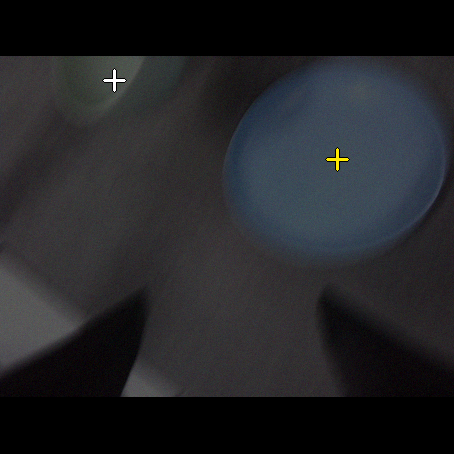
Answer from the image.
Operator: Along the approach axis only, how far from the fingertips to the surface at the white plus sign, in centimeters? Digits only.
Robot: 22.5
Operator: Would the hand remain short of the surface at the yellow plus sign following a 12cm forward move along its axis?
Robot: yes
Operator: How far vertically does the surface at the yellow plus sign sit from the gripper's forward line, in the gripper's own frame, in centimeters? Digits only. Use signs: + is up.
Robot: 1.7
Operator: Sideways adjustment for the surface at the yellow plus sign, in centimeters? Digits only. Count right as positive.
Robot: 10.5
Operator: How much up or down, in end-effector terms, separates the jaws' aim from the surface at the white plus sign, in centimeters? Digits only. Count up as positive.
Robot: 9.0
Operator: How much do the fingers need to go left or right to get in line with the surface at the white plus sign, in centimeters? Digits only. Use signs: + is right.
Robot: -11.1
